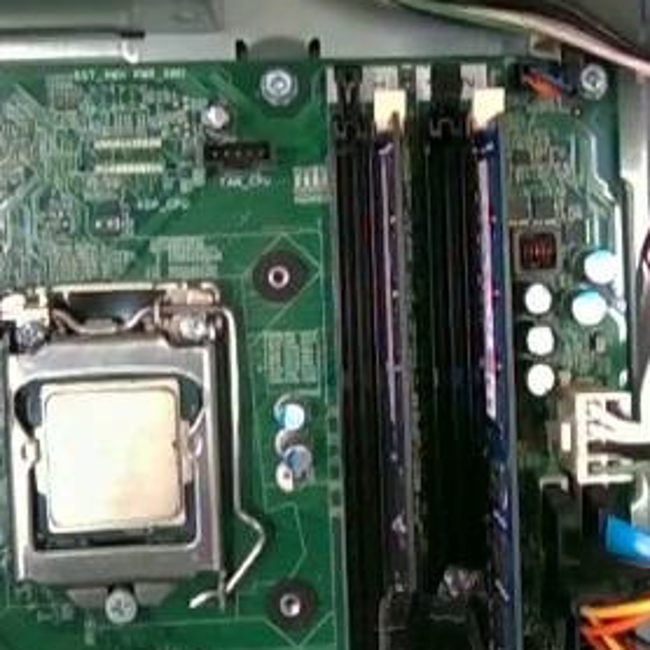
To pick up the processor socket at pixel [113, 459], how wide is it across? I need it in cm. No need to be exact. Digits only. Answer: 5
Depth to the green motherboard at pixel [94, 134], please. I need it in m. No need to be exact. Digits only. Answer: 0.21
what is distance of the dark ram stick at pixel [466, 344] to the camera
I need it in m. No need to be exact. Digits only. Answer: 0.20
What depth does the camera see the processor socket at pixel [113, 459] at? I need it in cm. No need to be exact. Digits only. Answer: 20
